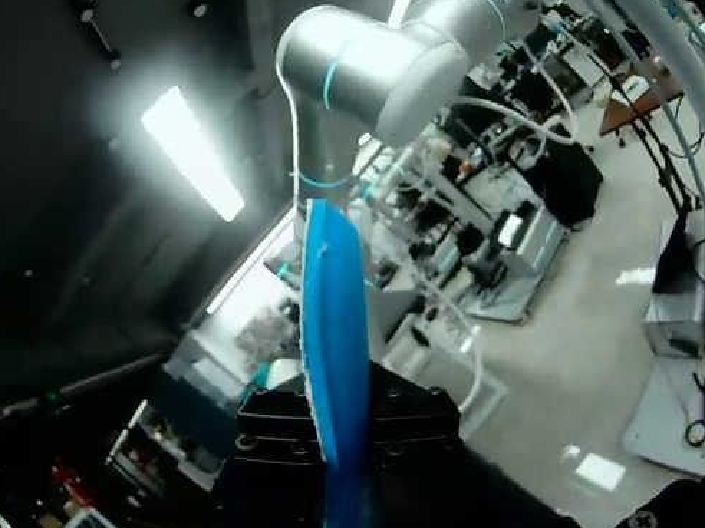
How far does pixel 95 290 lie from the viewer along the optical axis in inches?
110.14

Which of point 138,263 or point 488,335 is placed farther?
point 138,263

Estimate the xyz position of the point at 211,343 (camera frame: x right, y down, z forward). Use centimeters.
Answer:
(-267.3, 153.9, 522.6)

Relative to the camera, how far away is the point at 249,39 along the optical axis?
76.54 inches

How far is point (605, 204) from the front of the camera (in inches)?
56.36

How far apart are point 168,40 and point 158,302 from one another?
14.000ft

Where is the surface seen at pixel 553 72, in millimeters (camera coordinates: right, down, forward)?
(2579, -2403, 2643)

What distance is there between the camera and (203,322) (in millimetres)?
5240

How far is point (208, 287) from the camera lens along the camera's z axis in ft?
16.737

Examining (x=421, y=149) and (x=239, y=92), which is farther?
(x=239, y=92)

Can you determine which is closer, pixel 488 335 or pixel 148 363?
pixel 488 335

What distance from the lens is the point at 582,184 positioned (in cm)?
151.0

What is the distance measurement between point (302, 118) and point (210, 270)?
5.429m

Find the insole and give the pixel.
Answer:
(332, 335)

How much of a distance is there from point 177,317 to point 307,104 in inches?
230.21

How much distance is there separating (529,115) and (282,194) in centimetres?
441.2

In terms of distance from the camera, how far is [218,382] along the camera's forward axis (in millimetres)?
1868

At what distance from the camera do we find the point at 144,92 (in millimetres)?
1760
